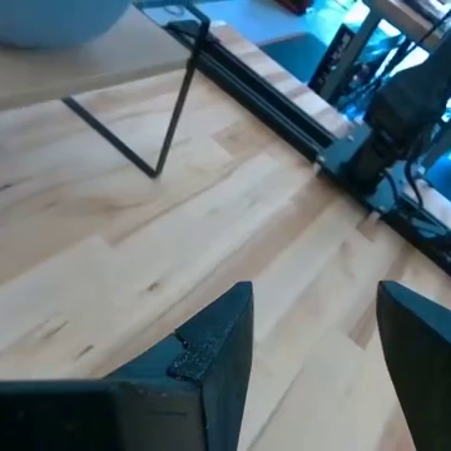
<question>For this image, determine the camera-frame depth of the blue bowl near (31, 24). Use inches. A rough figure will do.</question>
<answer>9 in</answer>
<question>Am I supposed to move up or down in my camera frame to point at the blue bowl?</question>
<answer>up</answer>
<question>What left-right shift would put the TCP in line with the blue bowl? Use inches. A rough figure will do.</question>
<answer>6 in left</answer>
